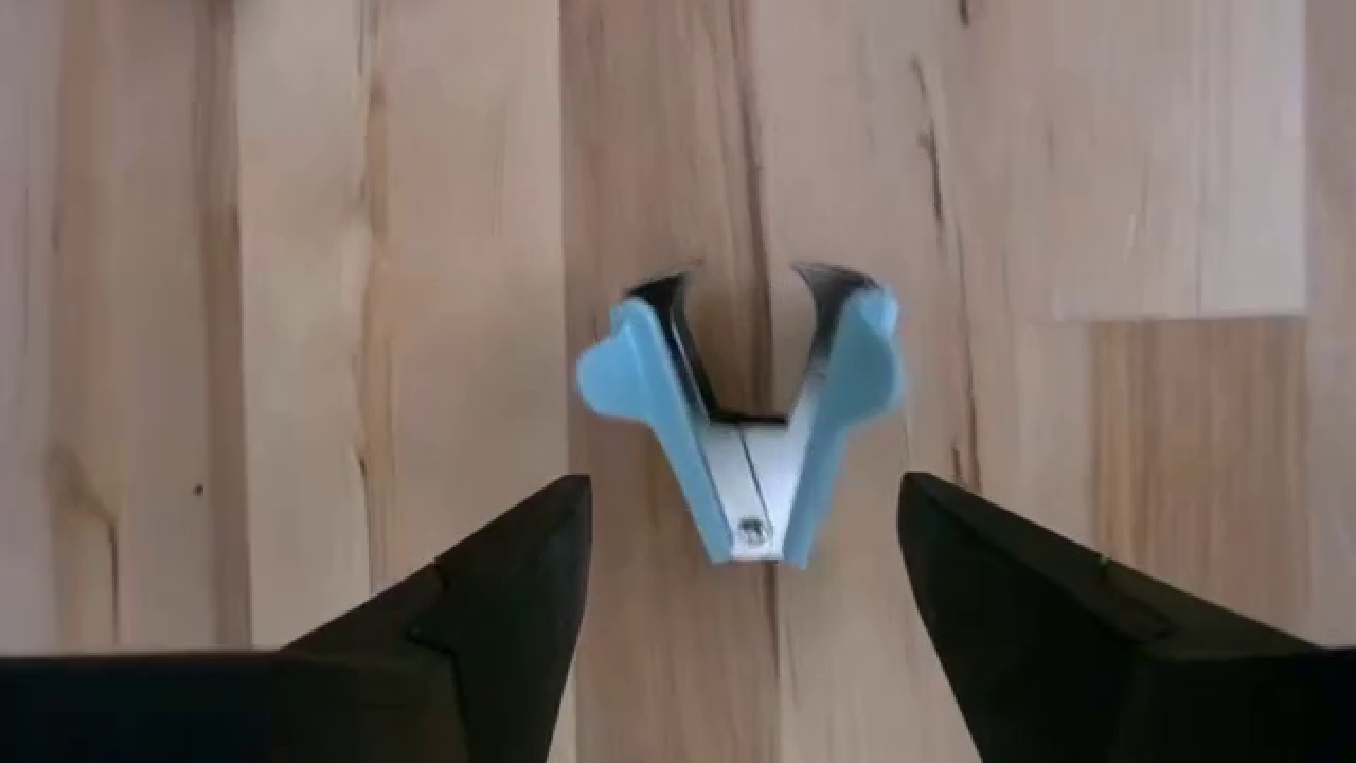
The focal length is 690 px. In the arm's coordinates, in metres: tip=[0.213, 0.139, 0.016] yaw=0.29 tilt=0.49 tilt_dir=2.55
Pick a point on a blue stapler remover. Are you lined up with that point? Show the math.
Blue stapler remover: at (732, 422)
Going straight down, the gripper lands at: (775, 485)
Offset right in the picture ≈ -0.008 m
Offset up in the picture ≈ 0.011 m
Picture right, in the arm's axes = (cos(yaw), sin(yaw)) = (cos(0.29), sin(0.29)) = (0.958, 0.286)
Picture up, in the arm's axes = (-sin(yaw), cos(yaw)) = (-0.286, 0.958)
Move = offset right · picture right + offset up · picture up = -0.008 · (0.958, 0.286) + 0.011 · (-0.286, 0.958) = (-0.011, 0.008) m
Goal = tip + move = (0.213, 0.139) + (-0.011, 0.008) = (0.202, 0.147) m
Length of the move = √((-0.011)² + 0.008²) = 0.014 m
Lined up (within 0.02 m)? 0.014 < 0.02, so yes
